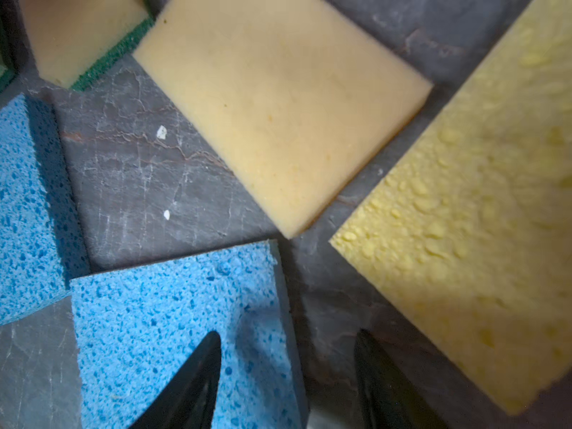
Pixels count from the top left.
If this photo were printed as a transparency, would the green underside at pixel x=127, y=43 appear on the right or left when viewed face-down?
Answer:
Right
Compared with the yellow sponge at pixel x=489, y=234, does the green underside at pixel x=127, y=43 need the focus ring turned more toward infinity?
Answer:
Yes
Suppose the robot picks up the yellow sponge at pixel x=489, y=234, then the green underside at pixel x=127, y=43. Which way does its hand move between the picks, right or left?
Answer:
Left
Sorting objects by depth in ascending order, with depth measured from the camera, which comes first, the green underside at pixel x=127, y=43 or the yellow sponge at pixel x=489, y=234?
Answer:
The yellow sponge
